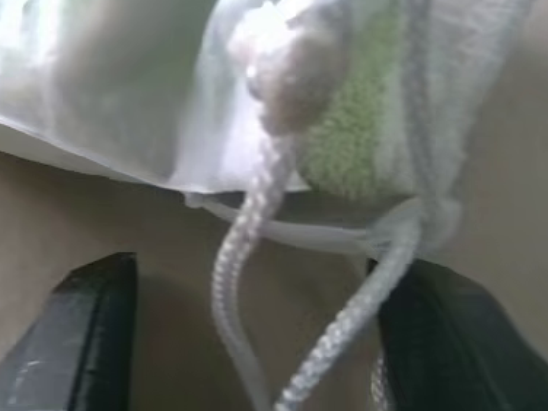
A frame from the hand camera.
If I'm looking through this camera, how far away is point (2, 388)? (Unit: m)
0.070m
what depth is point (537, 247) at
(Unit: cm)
12.5cm
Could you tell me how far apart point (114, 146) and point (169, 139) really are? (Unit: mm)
12mm
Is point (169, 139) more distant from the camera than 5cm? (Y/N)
Y
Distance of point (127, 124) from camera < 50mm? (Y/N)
N
